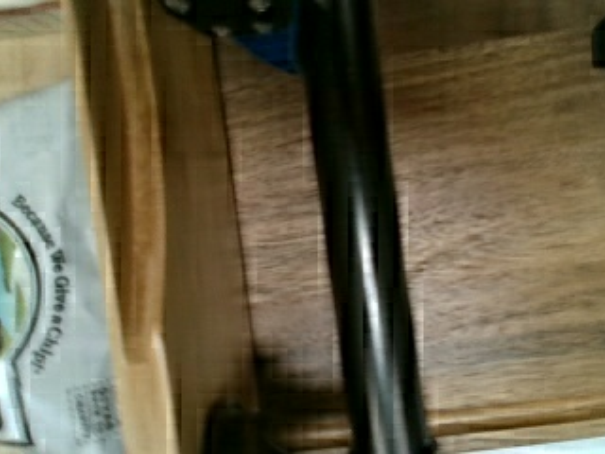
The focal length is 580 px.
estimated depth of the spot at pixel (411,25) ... 215 mm
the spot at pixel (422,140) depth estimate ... 216 mm
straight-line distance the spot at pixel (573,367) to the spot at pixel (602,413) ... 20 mm
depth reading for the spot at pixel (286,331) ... 226 mm
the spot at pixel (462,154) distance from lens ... 214 mm
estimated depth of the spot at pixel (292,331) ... 226 mm
